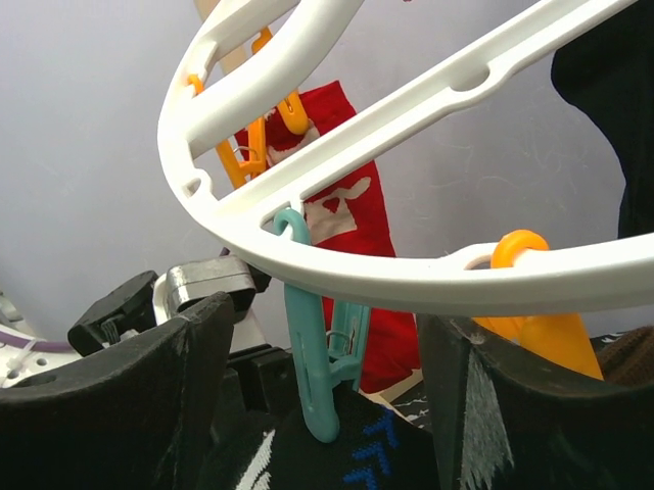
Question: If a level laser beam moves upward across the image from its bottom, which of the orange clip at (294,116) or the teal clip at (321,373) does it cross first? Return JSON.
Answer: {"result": "the teal clip"}

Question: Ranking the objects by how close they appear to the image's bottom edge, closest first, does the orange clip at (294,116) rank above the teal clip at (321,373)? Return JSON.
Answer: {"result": "no"}

